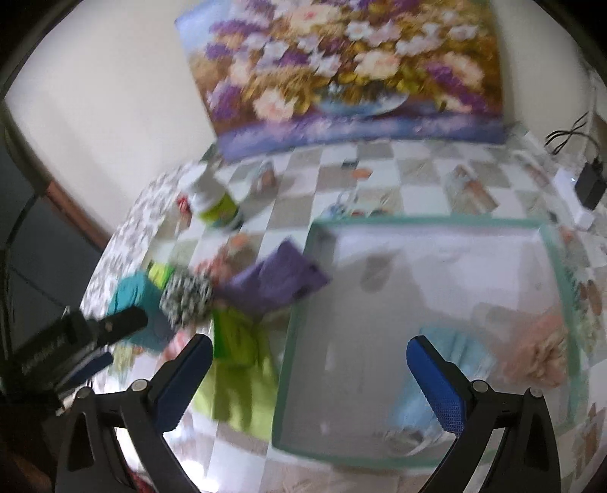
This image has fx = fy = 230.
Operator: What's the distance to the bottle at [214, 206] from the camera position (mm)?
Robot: 292 mm
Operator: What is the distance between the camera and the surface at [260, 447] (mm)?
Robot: 170 mm
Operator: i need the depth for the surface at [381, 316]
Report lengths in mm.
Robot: 208 mm
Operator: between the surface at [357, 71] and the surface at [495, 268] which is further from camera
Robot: The surface at [357, 71]
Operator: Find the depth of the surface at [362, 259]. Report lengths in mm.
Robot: 246 mm
